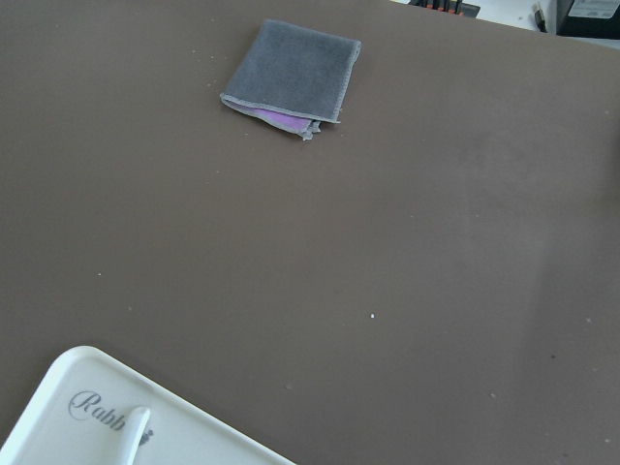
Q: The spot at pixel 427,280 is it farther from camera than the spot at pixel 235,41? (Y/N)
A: N
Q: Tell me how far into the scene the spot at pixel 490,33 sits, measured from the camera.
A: 473 millimetres
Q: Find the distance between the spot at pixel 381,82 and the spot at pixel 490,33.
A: 127 millimetres
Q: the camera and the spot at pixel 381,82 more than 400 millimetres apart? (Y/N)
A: Y
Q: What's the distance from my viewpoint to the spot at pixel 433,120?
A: 448 millimetres
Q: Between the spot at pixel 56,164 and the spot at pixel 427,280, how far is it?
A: 422 millimetres
